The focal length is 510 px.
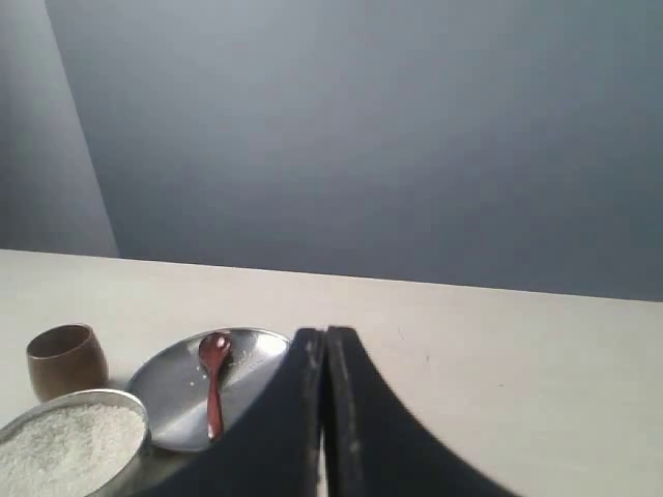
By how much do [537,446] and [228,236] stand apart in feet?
2.648

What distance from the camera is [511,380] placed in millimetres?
550

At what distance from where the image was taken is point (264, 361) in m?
0.605

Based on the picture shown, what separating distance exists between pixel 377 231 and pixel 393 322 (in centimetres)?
35.5

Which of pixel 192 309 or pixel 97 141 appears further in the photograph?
pixel 97 141

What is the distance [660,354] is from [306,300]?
0.436m

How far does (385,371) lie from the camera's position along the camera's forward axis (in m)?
0.579

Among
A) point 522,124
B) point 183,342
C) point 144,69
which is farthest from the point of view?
point 144,69

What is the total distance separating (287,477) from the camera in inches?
2.45

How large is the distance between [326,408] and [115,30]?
1114 mm

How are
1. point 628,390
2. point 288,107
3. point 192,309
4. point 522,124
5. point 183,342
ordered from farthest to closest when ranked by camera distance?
point 288,107
point 522,124
point 192,309
point 183,342
point 628,390

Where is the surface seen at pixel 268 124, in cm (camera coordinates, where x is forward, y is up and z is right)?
(99.3, 19.9, -11.9)

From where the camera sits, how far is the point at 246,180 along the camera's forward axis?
1.061m

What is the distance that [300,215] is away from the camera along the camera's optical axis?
1049mm

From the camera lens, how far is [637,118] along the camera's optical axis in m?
0.790

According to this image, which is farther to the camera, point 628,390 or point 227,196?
point 227,196

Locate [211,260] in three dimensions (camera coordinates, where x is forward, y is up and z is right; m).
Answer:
(1.183, -0.078, -0.273)

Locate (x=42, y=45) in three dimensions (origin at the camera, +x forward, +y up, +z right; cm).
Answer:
(113.7, 40.2, -63.3)

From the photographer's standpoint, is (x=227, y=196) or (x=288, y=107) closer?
(x=288, y=107)

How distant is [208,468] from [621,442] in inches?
20.09

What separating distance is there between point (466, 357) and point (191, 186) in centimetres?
73.8

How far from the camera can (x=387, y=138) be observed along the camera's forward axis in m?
0.918

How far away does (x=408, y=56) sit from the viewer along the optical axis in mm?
856
